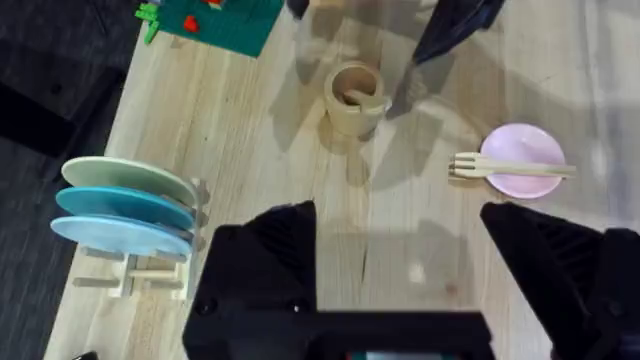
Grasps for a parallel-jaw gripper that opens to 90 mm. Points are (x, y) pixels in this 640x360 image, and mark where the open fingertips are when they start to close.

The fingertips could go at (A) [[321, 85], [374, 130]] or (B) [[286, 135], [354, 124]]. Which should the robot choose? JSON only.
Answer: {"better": "A", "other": "finger_hits_object"}

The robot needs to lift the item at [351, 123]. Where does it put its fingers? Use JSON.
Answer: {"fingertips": [[317, 102], [395, 98]]}

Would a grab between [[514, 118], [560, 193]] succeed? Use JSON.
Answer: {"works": true}

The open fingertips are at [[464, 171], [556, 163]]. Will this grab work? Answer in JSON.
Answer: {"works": false, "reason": "too_narrow"}

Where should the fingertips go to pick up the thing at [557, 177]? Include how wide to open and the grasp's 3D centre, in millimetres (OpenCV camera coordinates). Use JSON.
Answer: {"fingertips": [[481, 133], [540, 203]], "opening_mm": 90, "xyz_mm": [196, -16, 371]}

